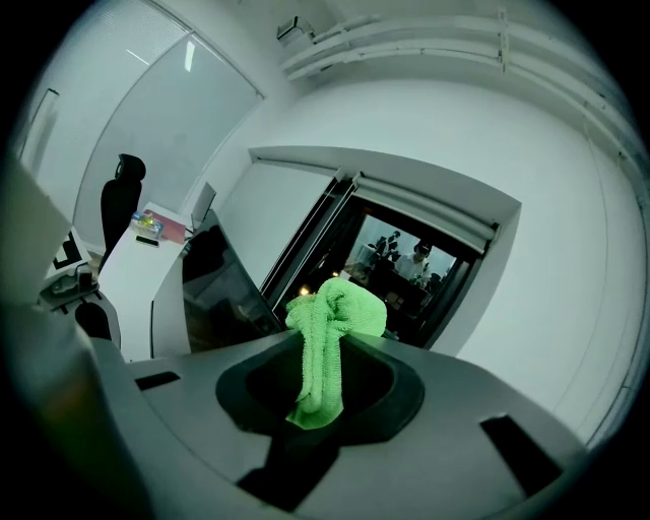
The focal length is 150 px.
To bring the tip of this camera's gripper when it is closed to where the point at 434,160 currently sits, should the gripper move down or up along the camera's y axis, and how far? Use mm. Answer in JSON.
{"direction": "up", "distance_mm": 407}

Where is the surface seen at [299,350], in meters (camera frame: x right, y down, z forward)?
(-0.016, 0.059, 0.086)

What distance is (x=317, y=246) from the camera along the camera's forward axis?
0.901 metres

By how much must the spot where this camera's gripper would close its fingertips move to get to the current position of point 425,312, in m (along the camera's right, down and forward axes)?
(0.444, 0.195, 0.476)

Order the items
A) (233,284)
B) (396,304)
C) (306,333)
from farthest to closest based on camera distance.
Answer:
1. (396,304)
2. (233,284)
3. (306,333)

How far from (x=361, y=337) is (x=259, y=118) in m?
2.194

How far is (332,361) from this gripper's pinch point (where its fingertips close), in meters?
0.026

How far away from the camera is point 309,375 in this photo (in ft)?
0.283

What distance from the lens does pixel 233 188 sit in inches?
60.93

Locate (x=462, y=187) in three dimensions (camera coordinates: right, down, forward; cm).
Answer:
(50.5, -25.2, 42.5)

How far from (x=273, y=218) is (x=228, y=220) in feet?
2.314

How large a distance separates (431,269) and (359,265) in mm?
350

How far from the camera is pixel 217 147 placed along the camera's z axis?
4.074ft

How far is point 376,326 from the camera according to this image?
0.315 feet

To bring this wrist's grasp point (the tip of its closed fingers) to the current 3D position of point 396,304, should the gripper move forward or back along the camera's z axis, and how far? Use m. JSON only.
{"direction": "forward", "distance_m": 0.545}

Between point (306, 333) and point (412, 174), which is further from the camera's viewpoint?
point (412, 174)

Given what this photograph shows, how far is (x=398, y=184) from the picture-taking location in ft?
2.194

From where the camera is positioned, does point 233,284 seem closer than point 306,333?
No

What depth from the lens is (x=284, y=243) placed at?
89.8 centimetres

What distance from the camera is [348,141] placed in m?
0.682

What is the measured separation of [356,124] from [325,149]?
0.780ft

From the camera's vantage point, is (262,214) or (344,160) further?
(262,214)

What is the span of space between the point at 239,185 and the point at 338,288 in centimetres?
189.8

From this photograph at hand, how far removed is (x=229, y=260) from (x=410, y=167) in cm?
69.9

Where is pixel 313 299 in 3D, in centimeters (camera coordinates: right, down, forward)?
(-0.8, 2.9, 10.0)

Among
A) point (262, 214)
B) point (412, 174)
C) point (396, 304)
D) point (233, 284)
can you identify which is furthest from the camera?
point (262, 214)

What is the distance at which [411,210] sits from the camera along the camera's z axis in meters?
0.646
